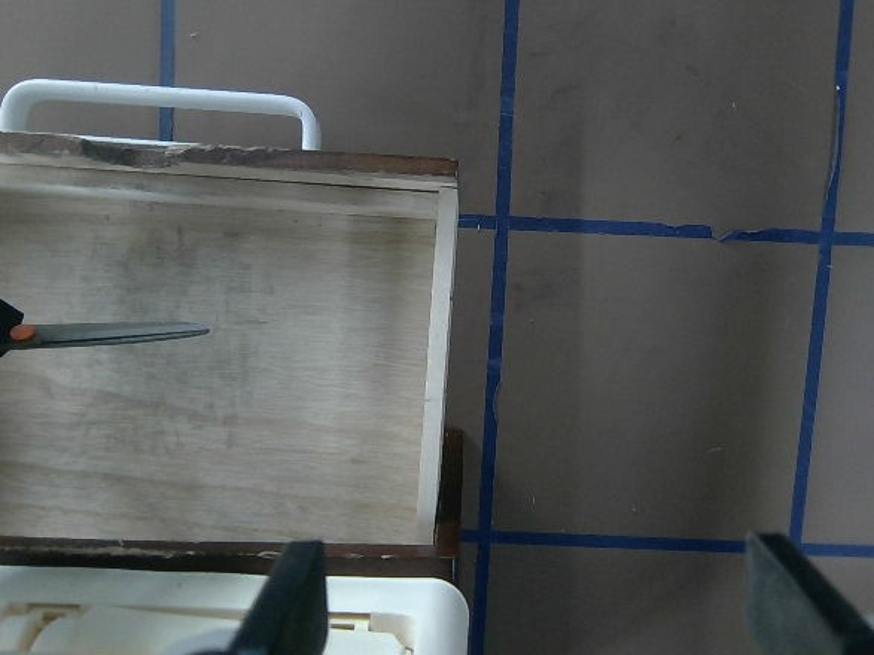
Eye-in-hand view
the white handle vert. offset from the tool axis, wrist cam:
14 centimetres up
Camera frame vertical offset sign from the gripper axis for the scissors:
up
the white handle left/right of gripper:
left
end effector lateral offset to the scissors:
23 centimetres left
